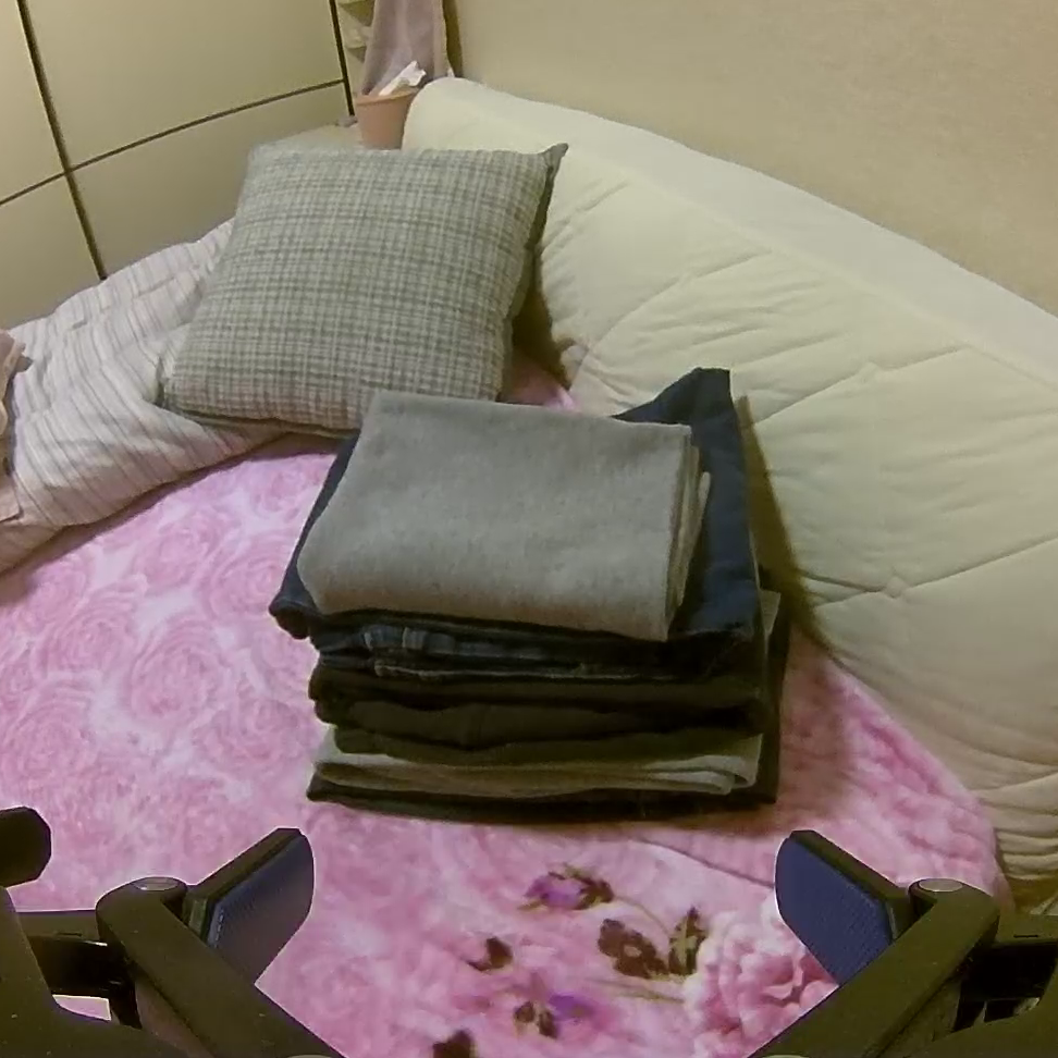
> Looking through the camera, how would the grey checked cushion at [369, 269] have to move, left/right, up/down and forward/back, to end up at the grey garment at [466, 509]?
Right: 137 mm / down: 321 mm / back: 324 mm
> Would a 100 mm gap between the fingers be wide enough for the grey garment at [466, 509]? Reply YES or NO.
NO
